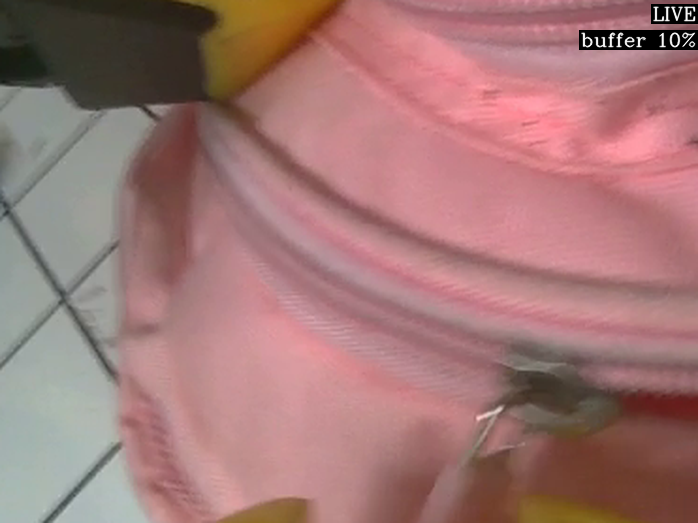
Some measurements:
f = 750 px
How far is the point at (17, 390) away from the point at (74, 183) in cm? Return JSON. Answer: {"answer_cm": 12.5}
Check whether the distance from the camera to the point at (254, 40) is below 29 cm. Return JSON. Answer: {"answer": true}
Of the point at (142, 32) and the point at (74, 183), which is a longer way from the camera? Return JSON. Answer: {"answer": "point at (74, 183)"}
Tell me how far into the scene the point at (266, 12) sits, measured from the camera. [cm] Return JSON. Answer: {"answer_cm": 14.5}
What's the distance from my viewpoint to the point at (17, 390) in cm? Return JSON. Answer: {"answer_cm": 37.6}
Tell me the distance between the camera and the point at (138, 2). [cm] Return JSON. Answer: {"answer_cm": 13.4}
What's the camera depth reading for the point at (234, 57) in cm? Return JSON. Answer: {"answer_cm": 15.0}
